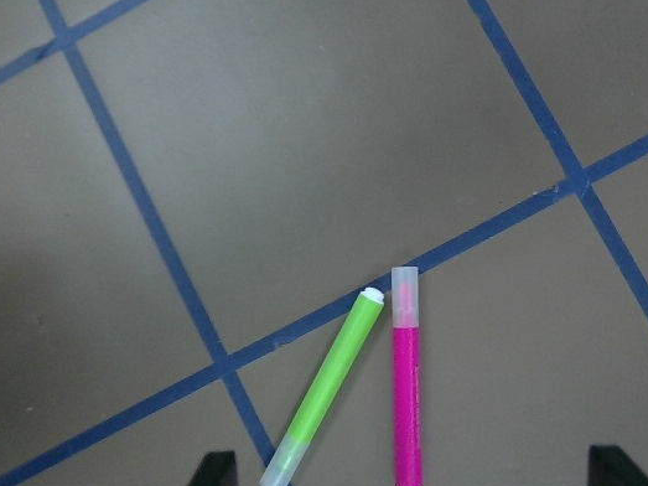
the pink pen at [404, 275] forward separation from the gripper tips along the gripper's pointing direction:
180 mm
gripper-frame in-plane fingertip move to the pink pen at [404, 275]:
right 10 mm, up 25 mm
